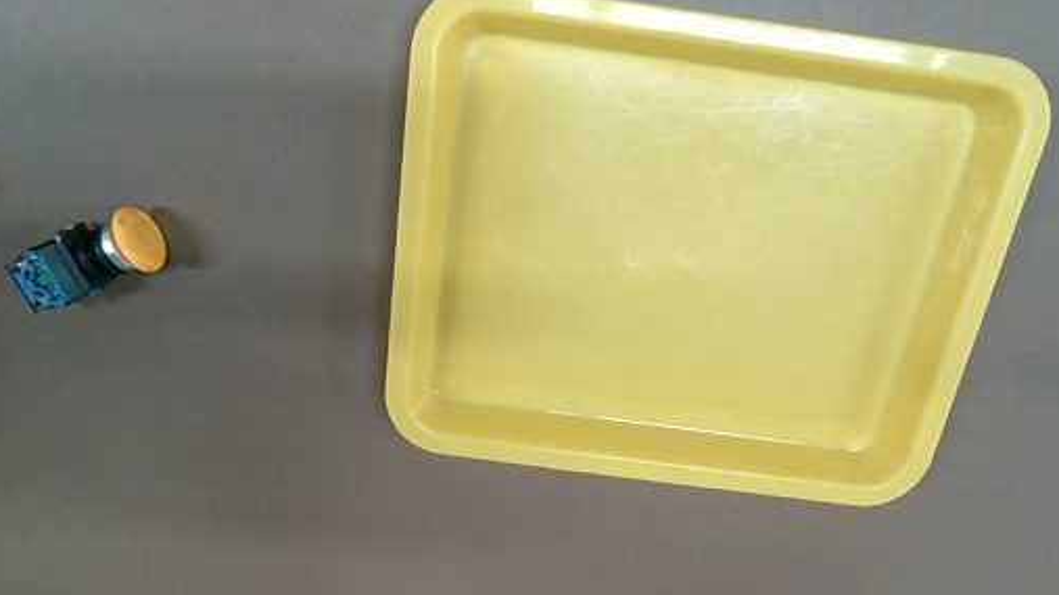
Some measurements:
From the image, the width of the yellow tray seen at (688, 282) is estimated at 0.331 m.
